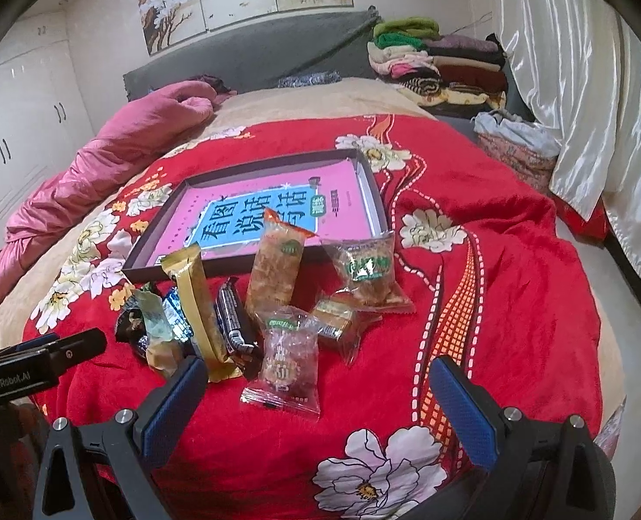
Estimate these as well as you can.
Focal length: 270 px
**Question:** From where the camera stands, is the point at (384,273) or the point at (486,82) closer? Tell me briefly.
**Answer:** The point at (384,273).

**Question:** From this vantage point, how far off is the point at (198,494)? Tell me briefly.
**Answer:** The point at (198,494) sits about 12.5 cm away.

**Question:** Which object has the greater depth, the point at (173,409) or the point at (342,87)? Tell me briefly.
**Answer:** The point at (342,87) is further.

